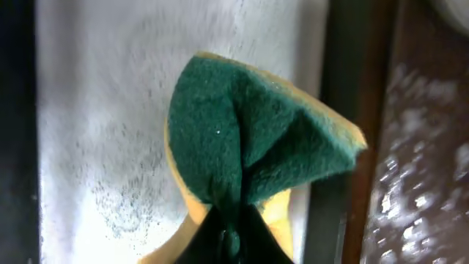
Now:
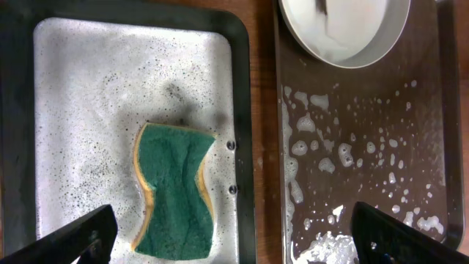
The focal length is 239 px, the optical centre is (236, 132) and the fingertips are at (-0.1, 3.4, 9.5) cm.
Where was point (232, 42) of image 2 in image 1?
out of view
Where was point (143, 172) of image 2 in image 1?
[182, 174]
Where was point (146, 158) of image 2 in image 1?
[186, 143]
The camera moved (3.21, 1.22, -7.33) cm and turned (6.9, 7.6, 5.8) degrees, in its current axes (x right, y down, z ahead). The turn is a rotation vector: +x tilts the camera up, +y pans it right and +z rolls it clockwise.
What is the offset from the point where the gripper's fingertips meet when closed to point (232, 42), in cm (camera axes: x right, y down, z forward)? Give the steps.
Match in image 1: out of view, so can't triangulate
Depth ~ 24.8 cm
Right of the camera = (x - centre x) * depth / focal length = (232 - 236) * 24.8 / 239 = -0.4 cm
Down from the camera = (y - centre y) * depth / focal length = (42 - 132) * 24.8 / 239 = -9.3 cm
From the fingertips = (right, down, depth) - fingertips = (-0.4, -9.3, 24.8) - (-0.1, 3.4, 9.5) = (-0.3, -12.7, 15.3) cm
Between the fingers? no
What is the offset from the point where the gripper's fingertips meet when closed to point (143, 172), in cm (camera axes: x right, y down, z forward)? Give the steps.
Match in image 1: (182, 174)
Lens distortion: small
Corrected for the turn = (182, 174) rotated by (-6.9, -7.6, -5.8) degrees = (152, 214)
Disparity in y = 214 - 172 = 42 px
Pixels from centre = 214 - 132 = 82 px
Depth = (focal length * move down - pixels from centre * move ahead) / disparity = (239 * 1.22 - 82 * (-7.33)) / 42 = (291.58 - (-601.06)) / 42 = 892.64 / 42 = 21.3 cm
Right of the camera = (x - centre x) * depth / focal length = (143 - 236) * 21.3 / 239 = -8.3 cm
Down from the camera = (y - centre y) * depth / focal length = (172 - 132) * 21.3 / 239 = 3.6 cm
From the fingertips = (right, down, depth) - fingertips = (-8.3, 3.6, 21.3) - (-0.1, 3.4, 9.5) = (-8.2, 0.2, 11.8) cm
Between the fingers? no
